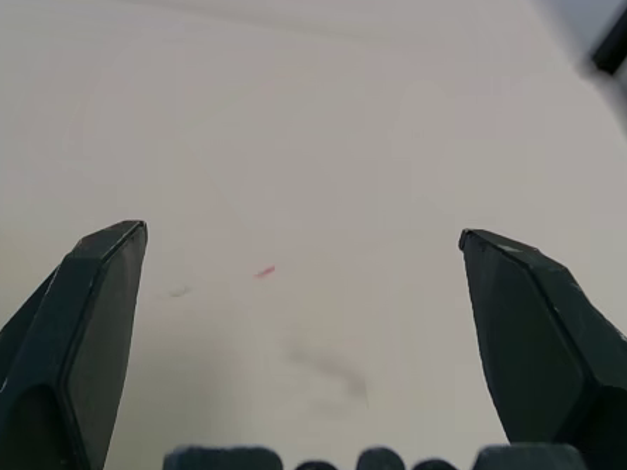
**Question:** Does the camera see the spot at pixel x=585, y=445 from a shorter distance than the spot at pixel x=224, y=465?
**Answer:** nope

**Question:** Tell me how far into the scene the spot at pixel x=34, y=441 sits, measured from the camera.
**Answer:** 7.4 centimetres

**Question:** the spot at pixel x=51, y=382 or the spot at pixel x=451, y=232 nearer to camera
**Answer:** the spot at pixel x=51, y=382

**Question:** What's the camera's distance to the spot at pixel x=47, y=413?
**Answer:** 7.6 centimetres

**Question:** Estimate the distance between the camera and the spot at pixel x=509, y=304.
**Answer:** 10.7 centimetres

